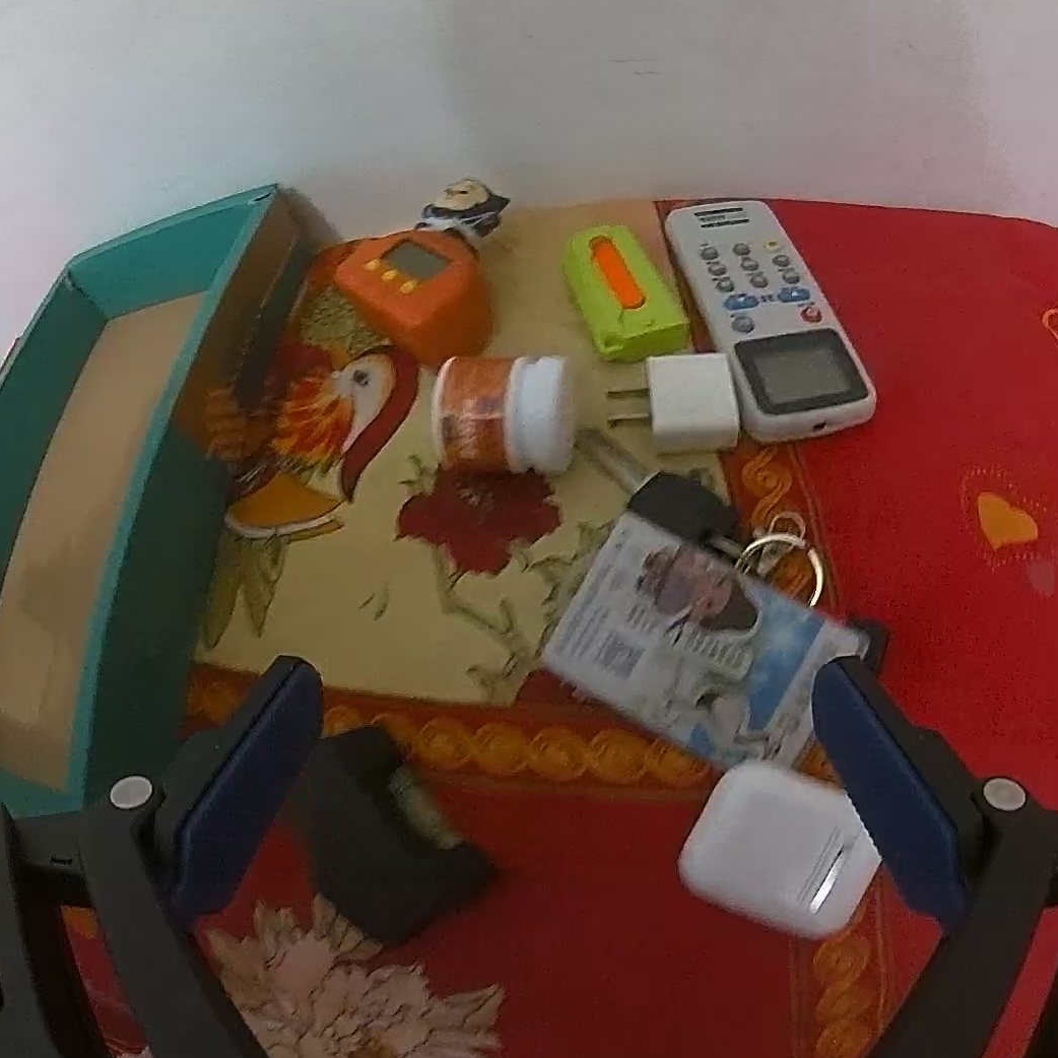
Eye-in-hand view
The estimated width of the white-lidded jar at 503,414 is 0.05 m.
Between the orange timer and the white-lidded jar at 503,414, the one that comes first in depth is the white-lidded jar.
